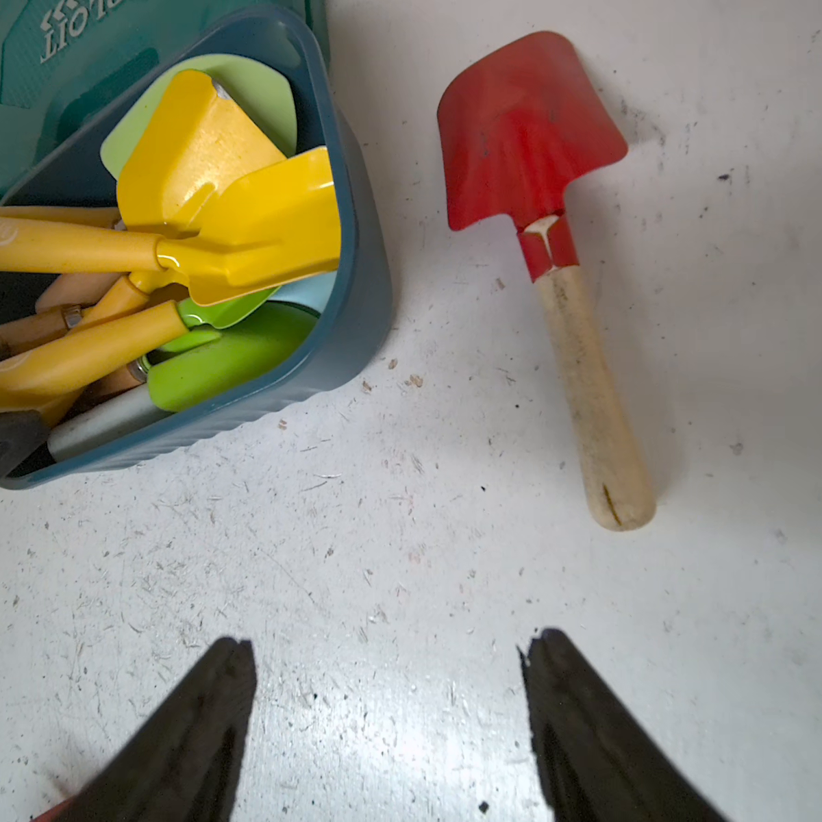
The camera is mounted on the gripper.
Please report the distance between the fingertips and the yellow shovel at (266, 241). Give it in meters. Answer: Approximately 0.185 m
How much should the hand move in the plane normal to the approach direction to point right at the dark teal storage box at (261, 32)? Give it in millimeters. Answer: Left by 55 mm / up by 134 mm
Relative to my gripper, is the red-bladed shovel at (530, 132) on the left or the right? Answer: Right
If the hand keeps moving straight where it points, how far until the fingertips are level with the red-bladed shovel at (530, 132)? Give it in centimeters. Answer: Approximately 14.6 cm
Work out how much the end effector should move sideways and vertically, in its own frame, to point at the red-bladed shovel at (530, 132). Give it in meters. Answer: Right by 0.058 m / up by 0.095 m
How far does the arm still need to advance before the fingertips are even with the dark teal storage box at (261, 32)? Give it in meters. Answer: Approximately 0.188 m
